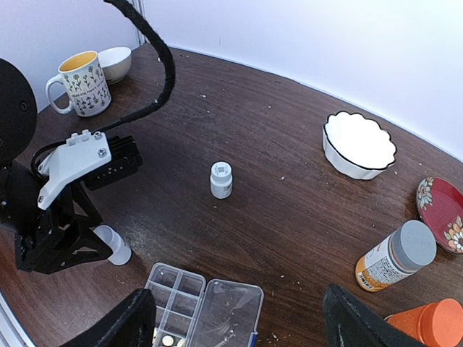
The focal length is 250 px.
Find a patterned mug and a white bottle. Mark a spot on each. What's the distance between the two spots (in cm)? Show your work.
Patterned mug: pixel (81, 75), depth ≈ 37.3 cm
White bottle: pixel (221, 171), depth ≈ 31.2 cm
Offset in the image plane ≈ 32.4 cm
Depth offset = 37.3 − 31.2 = 6.1 cm
Total distance = √(offset in the image plane² + depth offset²) = √(32.4² + 6.1²) = 33.0 cm
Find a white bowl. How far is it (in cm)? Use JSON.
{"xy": [360, 151], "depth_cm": 40.1}
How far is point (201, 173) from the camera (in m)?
0.372
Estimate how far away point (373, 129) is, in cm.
40.3
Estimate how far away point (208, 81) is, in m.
0.538
